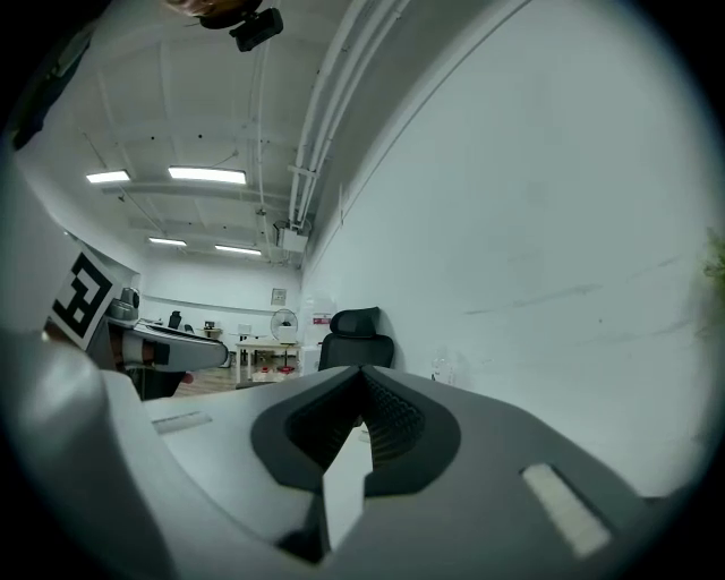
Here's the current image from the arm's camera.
I'd like the distance from the camera to the black high-backed office chair @ (355, 340). Give it in feet. A rough figure will do. I'd estimate 3 ft.
Estimate depth: the spot at pixel (330, 230). Give it in feet. A rough figure will do. Its depth is about 7 ft.
how far away is the spot at pixel (240, 230) from the camera in this shot
Give it in feet. A rough figure will do. Roughly 12 ft from the viewpoint.
